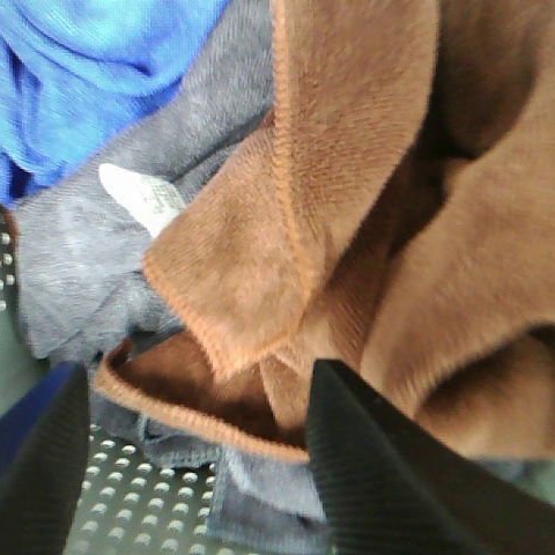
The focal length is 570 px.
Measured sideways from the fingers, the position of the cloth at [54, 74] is 0.051 m left.
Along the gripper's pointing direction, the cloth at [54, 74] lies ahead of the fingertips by 0.124 m.
